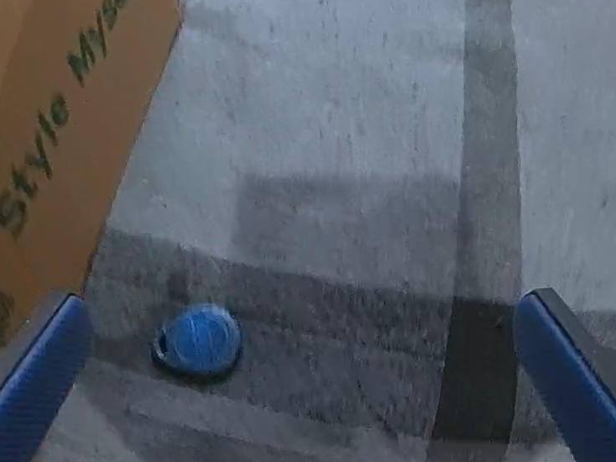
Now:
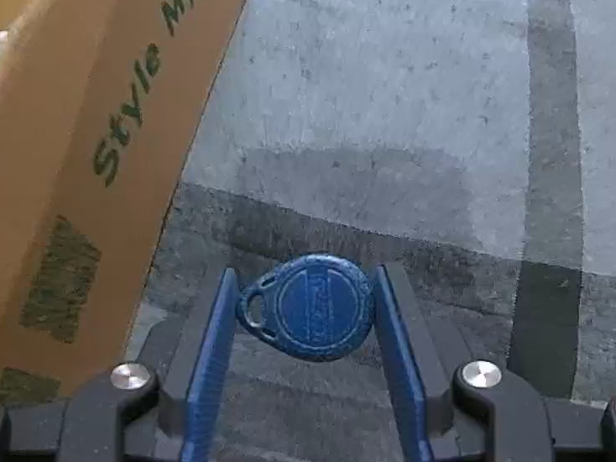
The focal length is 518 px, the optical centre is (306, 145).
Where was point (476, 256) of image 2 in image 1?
[402, 296]
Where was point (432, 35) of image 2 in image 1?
[361, 67]
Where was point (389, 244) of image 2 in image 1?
[309, 286]
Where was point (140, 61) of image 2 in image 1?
[45, 113]
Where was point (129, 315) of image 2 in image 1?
hidden
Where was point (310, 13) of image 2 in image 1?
[237, 52]
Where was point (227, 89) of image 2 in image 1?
[152, 133]
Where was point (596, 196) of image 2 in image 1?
[537, 224]
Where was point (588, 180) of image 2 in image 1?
[528, 208]
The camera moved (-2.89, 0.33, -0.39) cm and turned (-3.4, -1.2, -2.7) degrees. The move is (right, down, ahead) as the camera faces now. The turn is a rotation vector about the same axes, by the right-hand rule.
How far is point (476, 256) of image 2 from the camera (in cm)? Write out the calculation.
Same point in image 1: (402, 296)
Lens distortion: too large to triangulate
Depth ~ 19.3 cm
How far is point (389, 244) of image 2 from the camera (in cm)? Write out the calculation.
Same point in image 1: (309, 286)
Lens distortion: small
Corrected for the turn = (309, 286) rotated by (3.4, 1.2, 2.7) degrees = (314, 254)
Disparity in x = 314 - 389 = -75 px
Pixels from centre = 314 - 306 = 8 px
Depth = (focal length * move right - pixels from centre * move ahead) / disparity = (518 * (-2.89) - 8 * (-0.39)) / (-75) = (-1497.02 - (-3.12)) / (-75) = -1493.9 / (-75) = 19.9 cm
